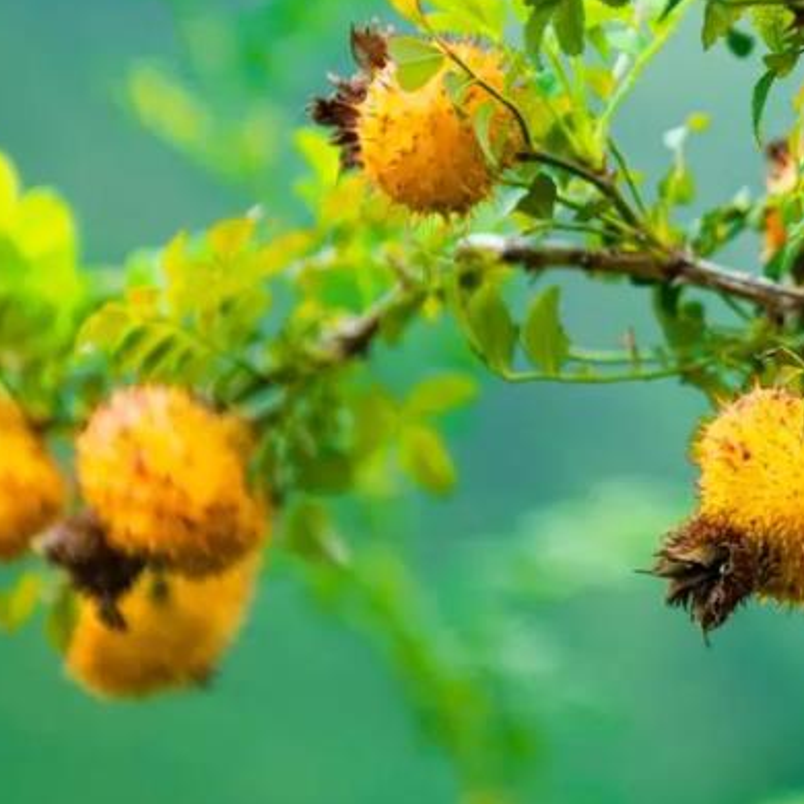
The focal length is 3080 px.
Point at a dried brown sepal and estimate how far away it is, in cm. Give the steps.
Pixel: (351, 93)
Endpoints: (341, 161), (372, 25)
Span in pixels = sqrt((372 - 341)^2 + (161 - 25)^2) = 139 px
True span ≈ 1.9 cm
Distance from the camera = focal length * true span / span in pixels = 3080 * 1.9 / 139 = 42.1 cm
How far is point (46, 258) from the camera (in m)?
0.505
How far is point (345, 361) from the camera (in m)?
0.487
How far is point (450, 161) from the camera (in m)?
0.401
